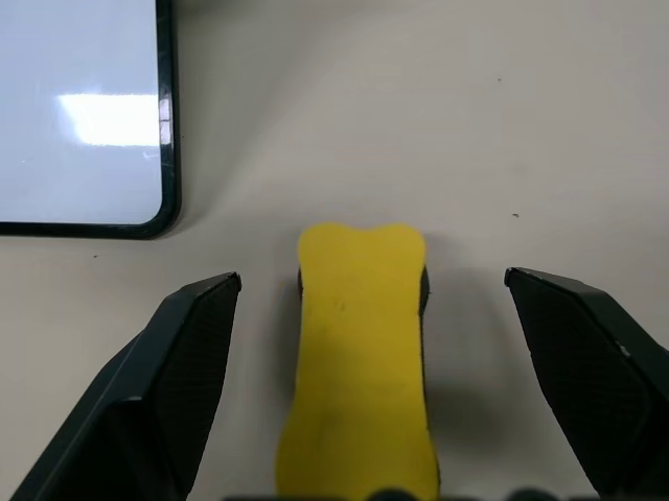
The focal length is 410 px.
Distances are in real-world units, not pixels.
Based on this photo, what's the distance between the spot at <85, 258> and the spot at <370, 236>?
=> About 8.4 centimeters, straight-line.
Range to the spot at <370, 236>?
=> 10.5 centimeters from the camera.
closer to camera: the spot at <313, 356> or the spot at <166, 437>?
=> The spot at <166, 437>, I think.
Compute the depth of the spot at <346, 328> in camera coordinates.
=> About 9.6 centimeters from the camera.
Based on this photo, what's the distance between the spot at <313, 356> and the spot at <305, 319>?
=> roughly 0.9 centimeters
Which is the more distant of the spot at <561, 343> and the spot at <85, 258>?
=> The spot at <85, 258> is further away.
